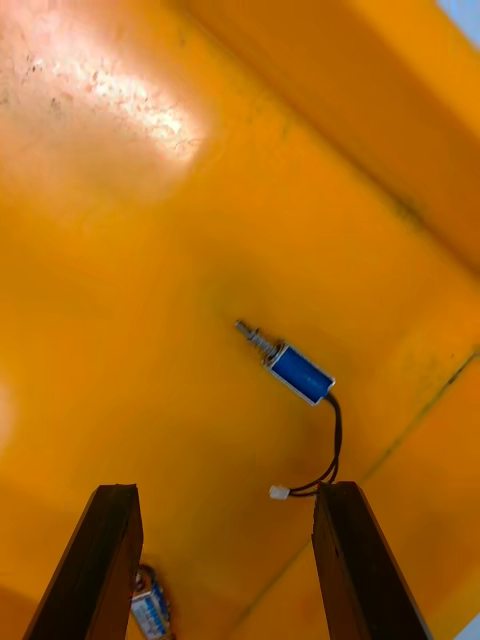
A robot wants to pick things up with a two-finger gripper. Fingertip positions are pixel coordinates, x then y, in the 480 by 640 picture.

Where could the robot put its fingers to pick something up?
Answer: [[259, 391], [309, 327]]

